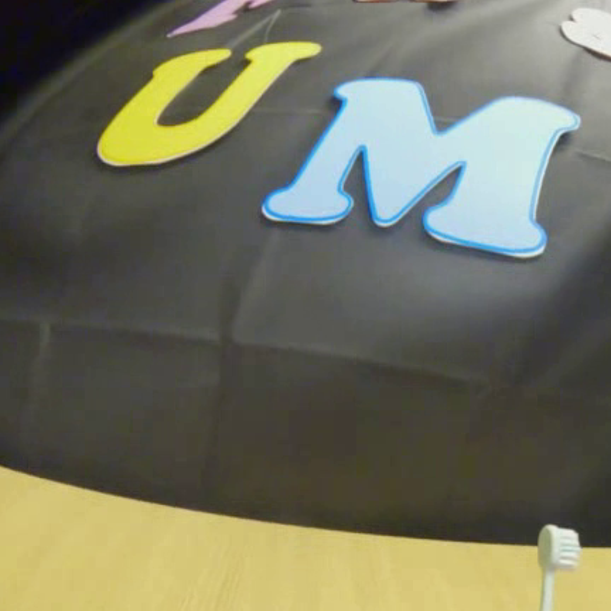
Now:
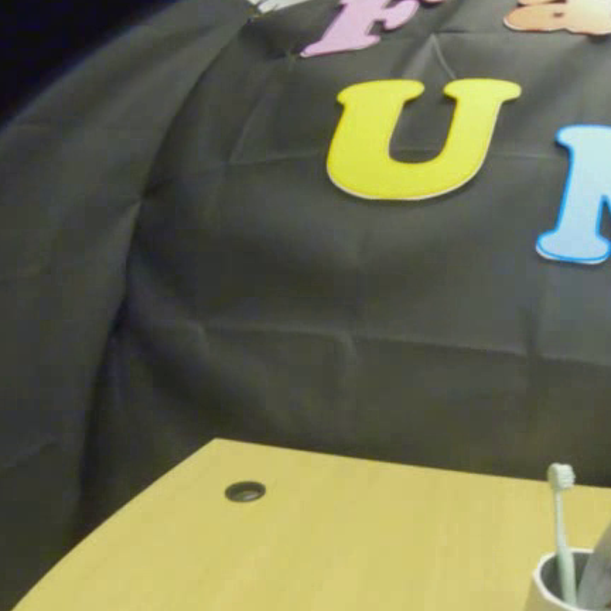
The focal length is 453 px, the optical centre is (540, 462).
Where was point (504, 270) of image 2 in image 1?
[221, 237]
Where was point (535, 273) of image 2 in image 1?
[254, 238]
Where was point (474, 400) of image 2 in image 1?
[161, 405]
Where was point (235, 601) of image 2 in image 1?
out of view
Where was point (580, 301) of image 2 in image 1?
[299, 270]
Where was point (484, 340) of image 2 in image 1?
[177, 323]
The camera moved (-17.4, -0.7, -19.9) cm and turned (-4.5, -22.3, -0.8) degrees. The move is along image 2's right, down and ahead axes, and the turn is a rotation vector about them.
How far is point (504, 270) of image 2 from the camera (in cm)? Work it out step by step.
Same point in image 1: (221, 237)
Lens distortion: too large to triangulate
Estimated depth ≈ 69.7 cm
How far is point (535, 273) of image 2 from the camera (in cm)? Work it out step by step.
Same point in image 1: (254, 238)
Lens distortion: too large to triangulate
Estimated depth ≈ 70.1 cm
